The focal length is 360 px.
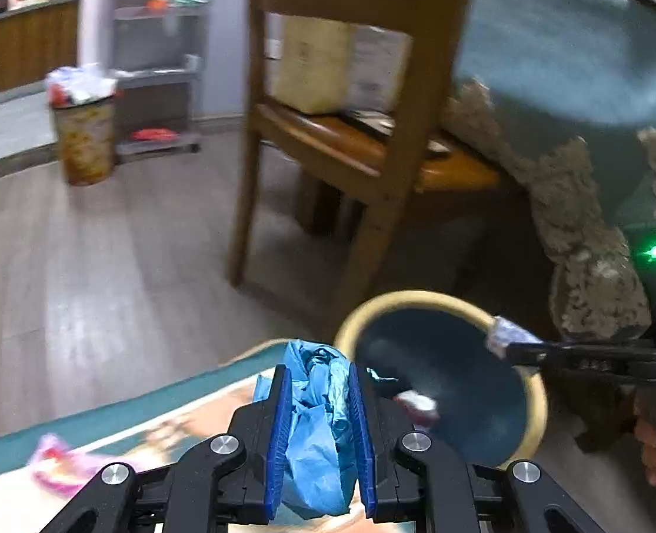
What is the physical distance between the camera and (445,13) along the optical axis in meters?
0.243

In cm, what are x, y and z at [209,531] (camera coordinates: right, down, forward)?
(-2.1, 4.6, 4.8)

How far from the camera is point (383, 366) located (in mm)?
501

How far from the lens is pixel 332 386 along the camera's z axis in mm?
119

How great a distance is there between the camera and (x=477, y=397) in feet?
1.512

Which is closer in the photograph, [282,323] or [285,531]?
[285,531]

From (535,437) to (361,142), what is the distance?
39.8 centimetres

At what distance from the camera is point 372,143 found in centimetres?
43.2

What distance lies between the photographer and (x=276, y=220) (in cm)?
100.6

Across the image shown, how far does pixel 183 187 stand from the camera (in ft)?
3.478

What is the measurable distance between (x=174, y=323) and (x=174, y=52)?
1036 mm

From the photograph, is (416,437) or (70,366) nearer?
(416,437)

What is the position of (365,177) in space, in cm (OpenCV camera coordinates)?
(4.3, -10.1, 40.2)

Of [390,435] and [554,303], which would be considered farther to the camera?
[554,303]

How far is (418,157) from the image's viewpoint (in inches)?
13.38

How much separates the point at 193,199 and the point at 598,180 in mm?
997

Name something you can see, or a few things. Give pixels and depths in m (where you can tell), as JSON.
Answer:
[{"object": "bin", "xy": [534, 403], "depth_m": 0.349}, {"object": "crumpled blue glove", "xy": [319, 439], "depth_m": 0.101}, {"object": "teal cloth", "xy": [616, 92]}, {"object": "wooden chair", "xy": [381, 145]}]

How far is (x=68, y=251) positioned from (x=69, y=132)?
408 mm
